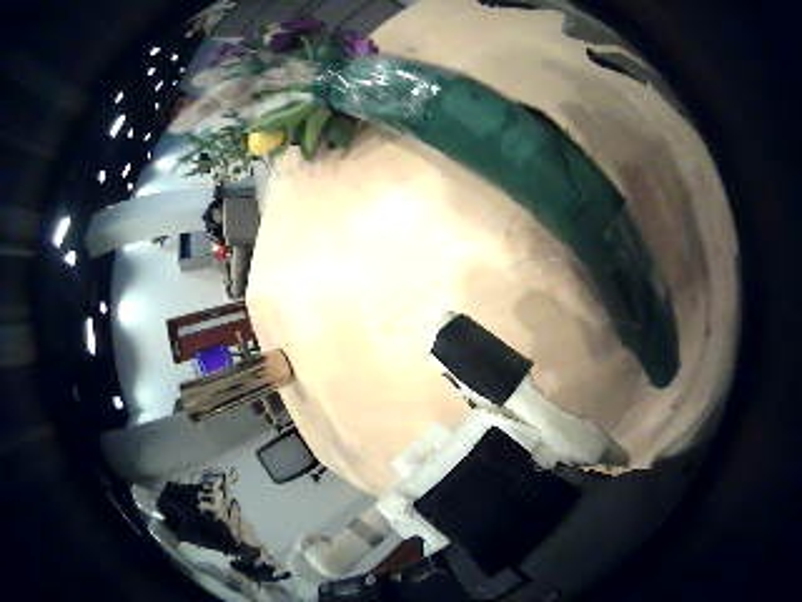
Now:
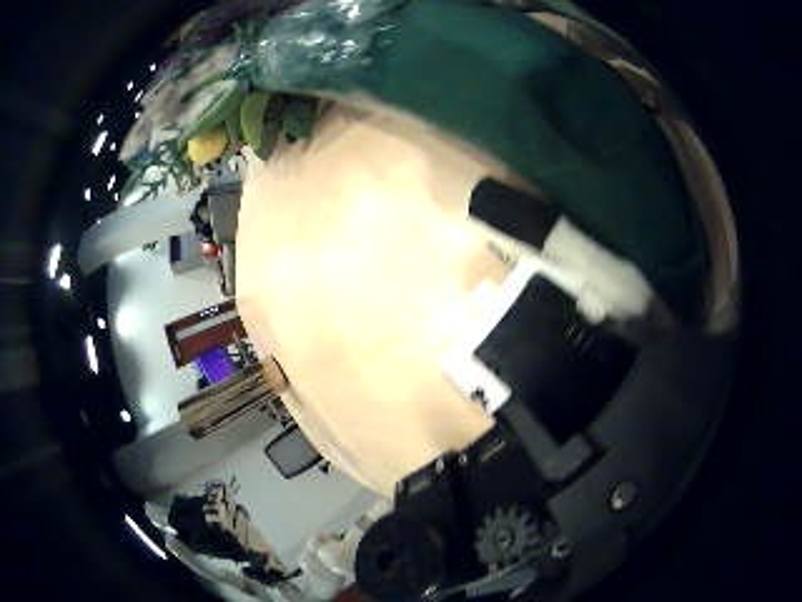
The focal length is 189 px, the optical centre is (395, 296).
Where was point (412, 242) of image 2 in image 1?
[429, 229]
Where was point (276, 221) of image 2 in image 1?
[307, 217]
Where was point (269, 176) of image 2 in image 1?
[306, 175]
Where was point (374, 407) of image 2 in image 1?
[383, 386]
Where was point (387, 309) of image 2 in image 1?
[405, 285]
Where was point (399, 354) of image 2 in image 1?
[413, 325]
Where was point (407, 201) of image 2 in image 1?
[426, 200]
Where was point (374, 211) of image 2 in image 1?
[400, 207]
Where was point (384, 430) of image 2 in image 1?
[390, 412]
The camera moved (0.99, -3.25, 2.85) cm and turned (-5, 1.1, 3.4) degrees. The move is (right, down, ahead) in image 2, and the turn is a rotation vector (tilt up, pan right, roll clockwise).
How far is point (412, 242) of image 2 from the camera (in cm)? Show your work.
Same point in image 1: (429, 229)
Lens distortion: small
Without the rotation = (429, 229) rotated by (5, -1.1, -3.4) degrees = (422, 208)
Parallax in y = 208 − 242 = -34 px
Pixels from centre = 208 − 296 = -88 px
Depth = (focal length × move down − pixels from centre × move ahead) / parallax = (189 × (-3.25) − (-88) × 2.85) / (-34) = (-614.25 − (-250.8)) / (-34) = -363.45 / (-34) = 10.7 cm
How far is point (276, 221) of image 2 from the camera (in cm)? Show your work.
Same point in image 1: (307, 217)
Lens distortion: too large to triangulate
Depth by eye ≈ 19.8 cm
